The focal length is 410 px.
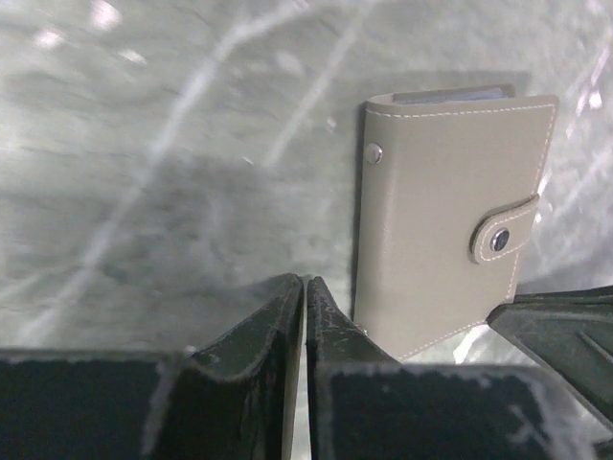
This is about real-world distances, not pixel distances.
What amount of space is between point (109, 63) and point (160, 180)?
0.032 m

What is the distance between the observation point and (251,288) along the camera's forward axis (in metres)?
0.145

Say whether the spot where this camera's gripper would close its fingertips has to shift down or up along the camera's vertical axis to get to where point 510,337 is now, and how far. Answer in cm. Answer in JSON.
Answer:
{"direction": "down", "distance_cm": 3.2}

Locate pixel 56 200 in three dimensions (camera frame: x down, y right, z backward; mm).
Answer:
(-7, -64, -108)

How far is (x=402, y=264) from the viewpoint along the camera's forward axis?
148 millimetres

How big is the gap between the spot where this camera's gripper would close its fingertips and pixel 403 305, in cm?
4.0

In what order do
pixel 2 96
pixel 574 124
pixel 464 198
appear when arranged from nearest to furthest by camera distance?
pixel 2 96 → pixel 464 198 → pixel 574 124

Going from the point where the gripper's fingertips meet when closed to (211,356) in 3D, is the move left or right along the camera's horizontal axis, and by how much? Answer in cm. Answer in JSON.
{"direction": "left", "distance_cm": 1.7}

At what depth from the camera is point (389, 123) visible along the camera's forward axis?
0.123 meters

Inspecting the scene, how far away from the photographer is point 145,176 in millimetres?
115

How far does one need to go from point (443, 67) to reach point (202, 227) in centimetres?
10.0

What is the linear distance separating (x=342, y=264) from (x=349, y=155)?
0.042 meters

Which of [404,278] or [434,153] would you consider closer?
[434,153]

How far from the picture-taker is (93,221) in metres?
0.114

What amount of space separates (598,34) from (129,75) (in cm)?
18.9

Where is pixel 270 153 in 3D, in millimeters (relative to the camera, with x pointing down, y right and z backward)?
(-24, -11, -129)

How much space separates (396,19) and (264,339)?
0.106 metres

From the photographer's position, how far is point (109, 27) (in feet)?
0.324

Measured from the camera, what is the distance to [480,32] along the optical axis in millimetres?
145

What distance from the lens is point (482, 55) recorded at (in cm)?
15.0

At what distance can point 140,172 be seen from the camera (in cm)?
11.4

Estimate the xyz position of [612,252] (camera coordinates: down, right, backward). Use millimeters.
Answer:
(15, 197, -255)

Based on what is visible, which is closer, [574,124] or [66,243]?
[66,243]

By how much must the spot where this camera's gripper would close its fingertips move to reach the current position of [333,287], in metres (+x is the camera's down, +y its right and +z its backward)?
(0.004, 0.011, -0.013)

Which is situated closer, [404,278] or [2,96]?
[2,96]

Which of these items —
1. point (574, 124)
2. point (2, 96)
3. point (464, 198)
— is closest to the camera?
point (2, 96)

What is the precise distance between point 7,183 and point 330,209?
93 millimetres
